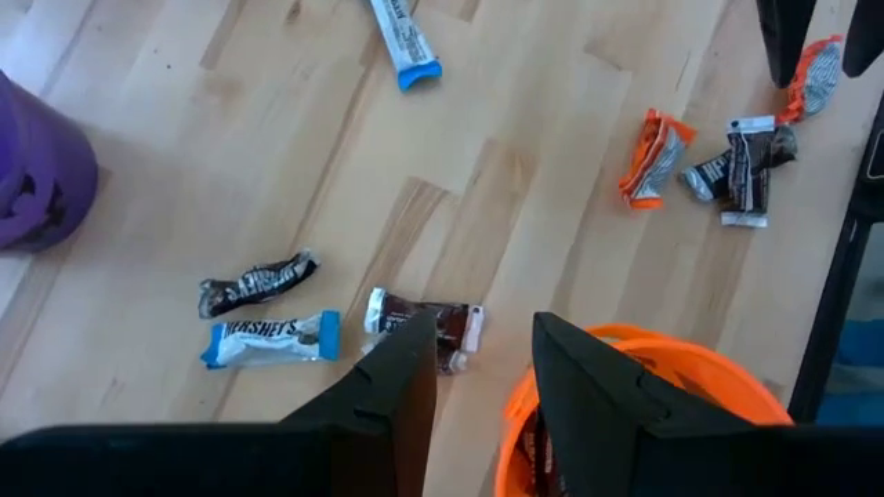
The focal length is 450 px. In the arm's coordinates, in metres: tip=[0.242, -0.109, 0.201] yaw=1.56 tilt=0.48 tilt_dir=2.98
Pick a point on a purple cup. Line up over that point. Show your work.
Purple cup: at (47, 156)
Going straight down, the gripper lands at: (438, 317)
Gap right in the image ≈ -0.241 m
Gap up in the image ≈ 0.098 m
Image right, in the arm's axes = (cos(yaw), sin(yaw)) = (cos(1.56), sin(1.56)) = (0.011, 1.000)
Image up, in the arm's axes = (-sin(yaw), cos(yaw)) = (-1.000, 0.011)
Move = gap right * image right + gap up * image up = -0.241 * (0.011, 1.000) + 0.098 * (-1.000, 0.011) = (-0.101, -0.240) m
Goal = tip + move = (0.242, -0.109) + (-0.101, -0.240) = (0.141, -0.349) m
Length of the move = sqrt((-0.101)^2 + (-0.240)^2) = 0.260 m
Lined up before the move (within 0.02 m)? 0.260 >= 0.02, so no
